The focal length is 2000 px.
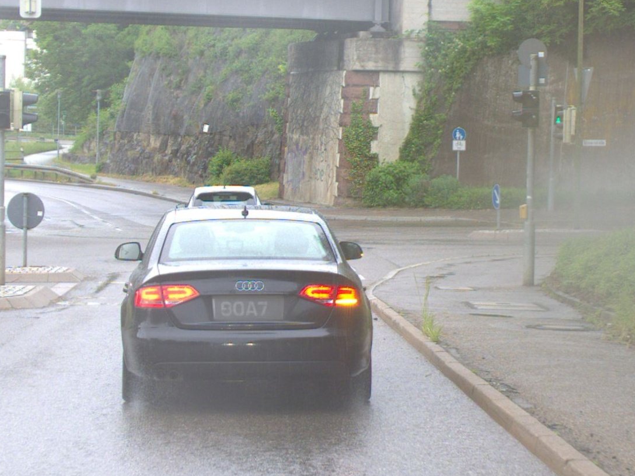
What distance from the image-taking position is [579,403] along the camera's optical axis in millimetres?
13925

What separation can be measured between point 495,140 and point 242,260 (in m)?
50.5

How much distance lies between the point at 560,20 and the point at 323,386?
5066 cm

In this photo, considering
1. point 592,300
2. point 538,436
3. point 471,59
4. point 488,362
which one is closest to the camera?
point 538,436

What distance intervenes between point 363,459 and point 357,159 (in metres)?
52.1

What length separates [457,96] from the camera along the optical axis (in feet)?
210

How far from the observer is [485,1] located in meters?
64.6

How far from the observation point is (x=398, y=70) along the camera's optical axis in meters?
64.1

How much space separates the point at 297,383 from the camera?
42.8 feet

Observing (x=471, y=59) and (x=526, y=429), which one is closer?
(x=526, y=429)

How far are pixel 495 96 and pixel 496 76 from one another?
640 millimetres

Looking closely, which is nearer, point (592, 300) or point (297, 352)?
point (297, 352)

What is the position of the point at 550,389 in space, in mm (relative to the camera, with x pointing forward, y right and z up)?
(14790, 1719, -1111)

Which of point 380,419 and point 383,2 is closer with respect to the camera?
point 380,419

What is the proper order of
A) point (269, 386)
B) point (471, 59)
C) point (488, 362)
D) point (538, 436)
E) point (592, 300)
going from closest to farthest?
point (538, 436) → point (269, 386) → point (488, 362) → point (592, 300) → point (471, 59)

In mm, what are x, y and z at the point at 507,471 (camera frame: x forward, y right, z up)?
(11235, 1063, -1297)

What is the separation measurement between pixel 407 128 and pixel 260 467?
53.5 metres

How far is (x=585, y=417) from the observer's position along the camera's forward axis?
1304cm

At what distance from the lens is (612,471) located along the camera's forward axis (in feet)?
34.1

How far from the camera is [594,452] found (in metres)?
11.3

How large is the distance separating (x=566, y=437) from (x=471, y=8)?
175 feet

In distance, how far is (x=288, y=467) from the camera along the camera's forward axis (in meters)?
11.1

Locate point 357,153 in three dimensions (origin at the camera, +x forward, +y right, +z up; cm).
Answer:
(6504, 130, 275)
